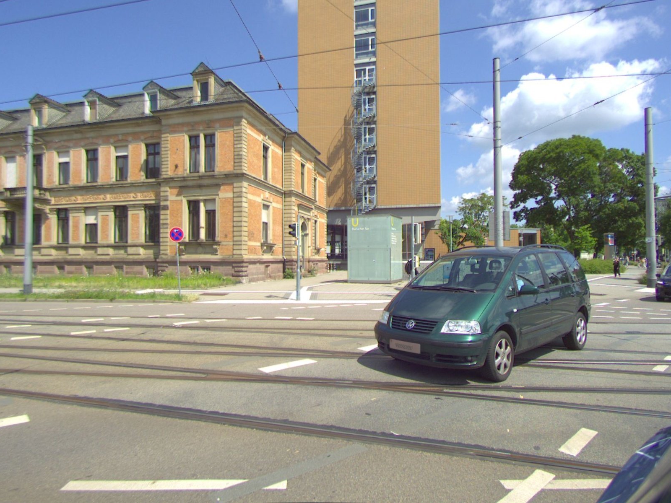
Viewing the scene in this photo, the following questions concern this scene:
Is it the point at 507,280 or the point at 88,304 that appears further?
the point at 88,304

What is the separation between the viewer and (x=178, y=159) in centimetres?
2650

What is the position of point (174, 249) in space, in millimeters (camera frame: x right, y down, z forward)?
(-10439, -146, 26437)

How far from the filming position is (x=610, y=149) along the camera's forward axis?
224 feet

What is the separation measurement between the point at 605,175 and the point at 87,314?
75190mm

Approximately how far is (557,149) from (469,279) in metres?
67.1

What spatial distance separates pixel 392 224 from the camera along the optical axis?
26022 millimetres

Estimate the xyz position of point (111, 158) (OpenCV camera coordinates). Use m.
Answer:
(-15.92, -6.37, 28.69)

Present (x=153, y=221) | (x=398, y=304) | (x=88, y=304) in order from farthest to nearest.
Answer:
(x=153, y=221)
(x=88, y=304)
(x=398, y=304)

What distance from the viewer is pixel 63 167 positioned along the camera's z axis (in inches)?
1202

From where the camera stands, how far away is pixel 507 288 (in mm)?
5675

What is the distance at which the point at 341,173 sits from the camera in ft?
172

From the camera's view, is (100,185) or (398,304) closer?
(398,304)

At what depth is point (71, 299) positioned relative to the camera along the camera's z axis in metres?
16.5

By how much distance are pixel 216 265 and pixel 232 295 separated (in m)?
7.80

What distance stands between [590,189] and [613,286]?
4055 cm

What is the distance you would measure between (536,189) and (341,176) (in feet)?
113

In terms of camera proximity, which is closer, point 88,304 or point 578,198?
point 88,304

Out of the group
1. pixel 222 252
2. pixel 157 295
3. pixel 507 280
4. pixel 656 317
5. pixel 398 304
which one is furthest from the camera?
pixel 222 252

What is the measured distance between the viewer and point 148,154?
2819cm

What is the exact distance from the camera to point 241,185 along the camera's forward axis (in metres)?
25.3

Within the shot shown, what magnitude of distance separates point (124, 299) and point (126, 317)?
6112 millimetres

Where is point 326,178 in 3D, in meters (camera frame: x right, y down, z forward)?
(-1.28, -8.92, 52.90)
